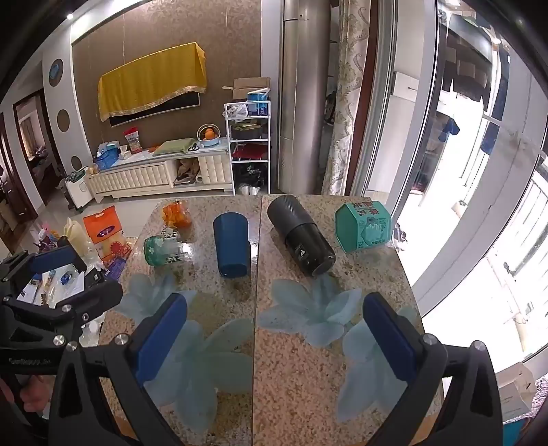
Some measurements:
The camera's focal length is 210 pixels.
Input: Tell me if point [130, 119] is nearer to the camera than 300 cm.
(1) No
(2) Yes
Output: 2
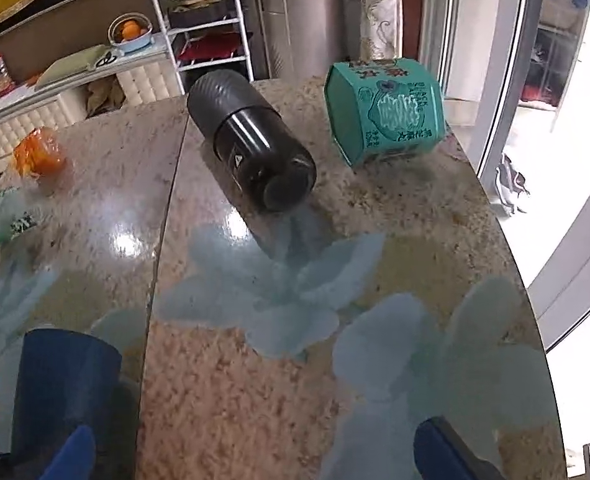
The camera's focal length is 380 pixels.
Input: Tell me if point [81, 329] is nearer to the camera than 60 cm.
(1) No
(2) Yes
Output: 2
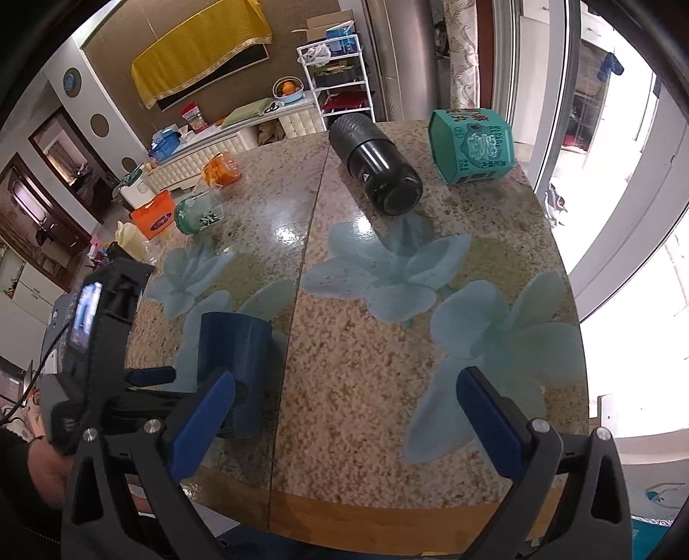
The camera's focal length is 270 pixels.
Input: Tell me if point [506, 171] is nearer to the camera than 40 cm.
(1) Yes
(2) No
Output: 1
